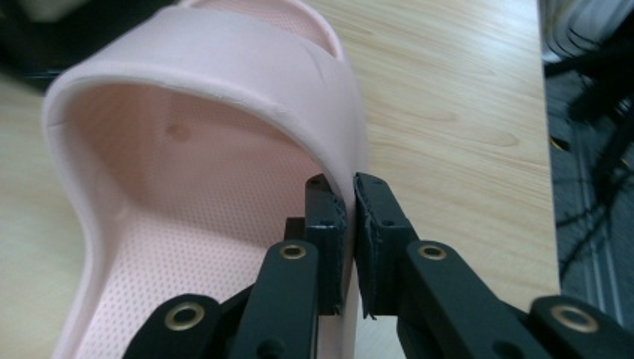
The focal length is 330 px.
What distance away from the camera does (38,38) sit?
159 mm

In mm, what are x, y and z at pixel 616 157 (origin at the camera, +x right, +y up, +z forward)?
(1084, 77, 1165)

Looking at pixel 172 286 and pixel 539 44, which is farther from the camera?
pixel 539 44

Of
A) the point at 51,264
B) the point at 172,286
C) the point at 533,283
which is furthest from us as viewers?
the point at 533,283

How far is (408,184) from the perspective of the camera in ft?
0.579

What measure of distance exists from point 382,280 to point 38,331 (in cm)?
13.3

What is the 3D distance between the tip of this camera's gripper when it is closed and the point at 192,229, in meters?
0.058

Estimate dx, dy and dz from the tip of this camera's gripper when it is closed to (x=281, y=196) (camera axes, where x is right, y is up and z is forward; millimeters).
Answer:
(-24, -1, 28)

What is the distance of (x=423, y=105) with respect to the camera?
21.0cm

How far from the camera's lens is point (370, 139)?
0.190 meters

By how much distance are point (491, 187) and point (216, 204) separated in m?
0.148

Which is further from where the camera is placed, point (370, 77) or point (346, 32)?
point (346, 32)

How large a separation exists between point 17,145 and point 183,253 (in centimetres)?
11.8

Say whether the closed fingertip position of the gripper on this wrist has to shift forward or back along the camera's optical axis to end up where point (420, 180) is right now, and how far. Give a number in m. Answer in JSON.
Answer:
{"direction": "forward", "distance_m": 0.067}

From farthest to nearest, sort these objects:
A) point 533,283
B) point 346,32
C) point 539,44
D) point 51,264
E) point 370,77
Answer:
point 539,44, point 346,32, point 370,77, point 533,283, point 51,264

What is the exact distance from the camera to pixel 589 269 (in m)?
1.016

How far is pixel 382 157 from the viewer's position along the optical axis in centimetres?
18.4

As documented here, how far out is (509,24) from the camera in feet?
0.903

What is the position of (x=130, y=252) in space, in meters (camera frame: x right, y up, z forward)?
(-0.064, -0.025, 0.112)

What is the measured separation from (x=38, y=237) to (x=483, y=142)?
0.236m

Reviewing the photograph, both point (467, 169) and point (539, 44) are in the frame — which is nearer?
point (467, 169)

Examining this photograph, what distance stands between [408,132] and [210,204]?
0.408 feet

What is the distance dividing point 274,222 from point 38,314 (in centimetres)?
9.6

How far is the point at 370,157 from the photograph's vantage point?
0.598 feet

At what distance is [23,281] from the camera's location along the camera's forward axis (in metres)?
0.129

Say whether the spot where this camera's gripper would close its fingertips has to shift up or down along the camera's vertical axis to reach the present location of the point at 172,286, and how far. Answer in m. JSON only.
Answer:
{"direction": "down", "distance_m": 0.029}

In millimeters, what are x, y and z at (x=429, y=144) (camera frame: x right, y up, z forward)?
(68, 21, 193)
